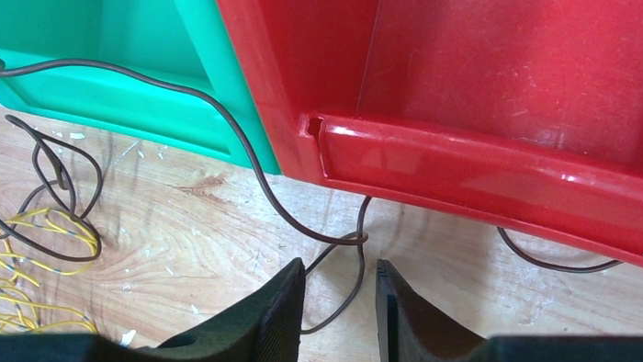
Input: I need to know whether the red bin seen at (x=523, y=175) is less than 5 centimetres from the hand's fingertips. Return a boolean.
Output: False
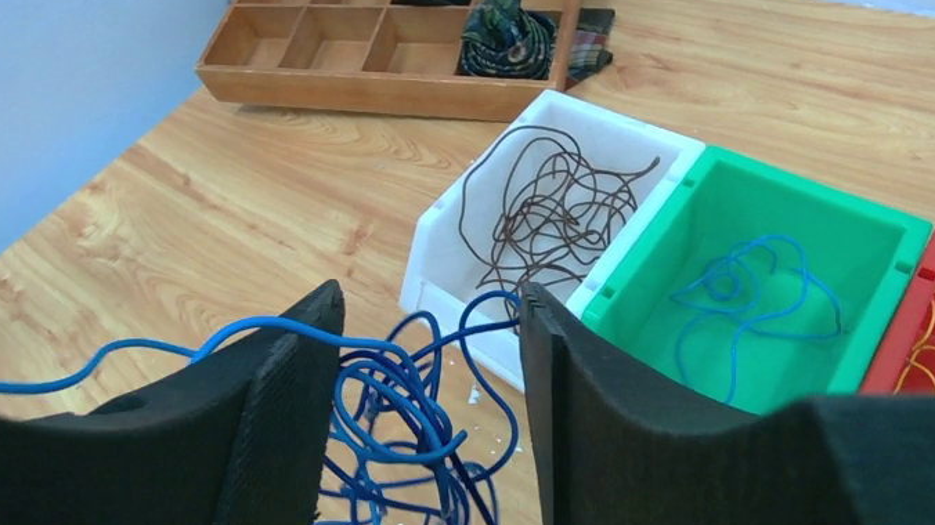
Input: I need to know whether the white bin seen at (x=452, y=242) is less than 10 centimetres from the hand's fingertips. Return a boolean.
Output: False
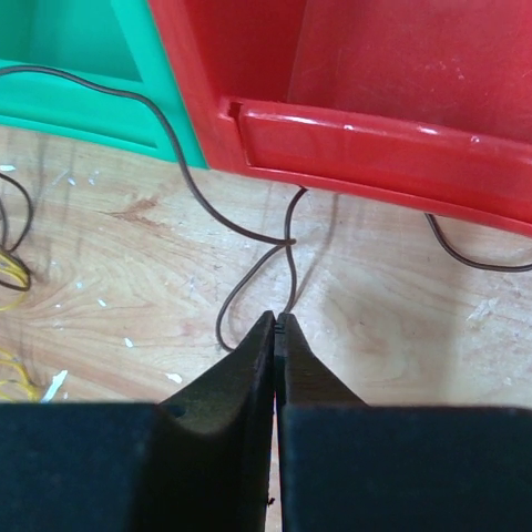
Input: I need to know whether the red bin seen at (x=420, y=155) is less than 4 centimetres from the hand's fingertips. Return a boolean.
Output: False
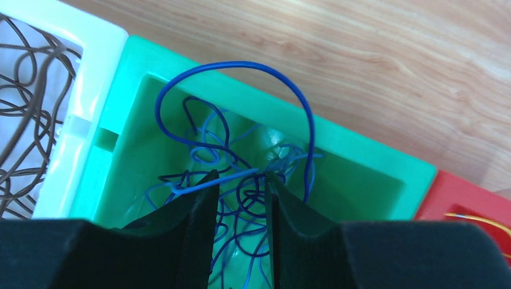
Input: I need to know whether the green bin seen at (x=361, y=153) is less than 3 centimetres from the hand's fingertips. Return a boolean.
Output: False
